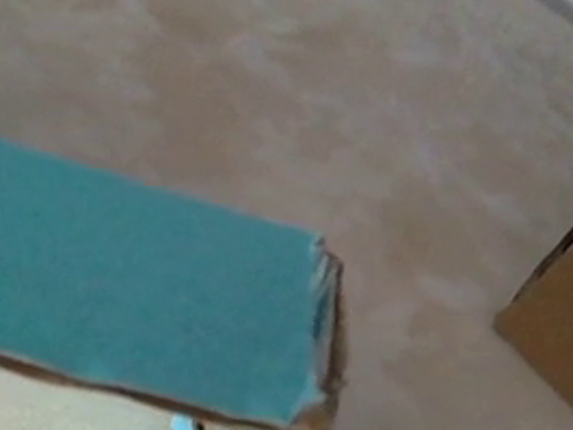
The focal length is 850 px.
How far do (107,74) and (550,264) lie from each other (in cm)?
16.3

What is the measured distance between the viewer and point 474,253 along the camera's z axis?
306 mm

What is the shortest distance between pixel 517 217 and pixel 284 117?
0.094 metres

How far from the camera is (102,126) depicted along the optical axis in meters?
0.287

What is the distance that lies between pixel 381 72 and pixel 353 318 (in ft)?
0.464

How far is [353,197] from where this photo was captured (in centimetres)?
30.5

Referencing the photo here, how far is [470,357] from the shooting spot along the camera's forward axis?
26.9 cm

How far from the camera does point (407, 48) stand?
15.46 inches

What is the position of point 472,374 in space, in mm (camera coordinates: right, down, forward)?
(56, 49, 264)

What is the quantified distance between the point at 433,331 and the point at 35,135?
0.141 meters

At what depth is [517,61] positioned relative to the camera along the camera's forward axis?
1.372 feet

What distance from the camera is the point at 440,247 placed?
0.302 meters

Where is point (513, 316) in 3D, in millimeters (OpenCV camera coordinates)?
(71, 33, 276)

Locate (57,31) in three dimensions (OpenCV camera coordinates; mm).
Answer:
(-85, -68, 316)

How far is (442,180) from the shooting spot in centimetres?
33.1

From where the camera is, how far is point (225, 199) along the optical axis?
0.922ft
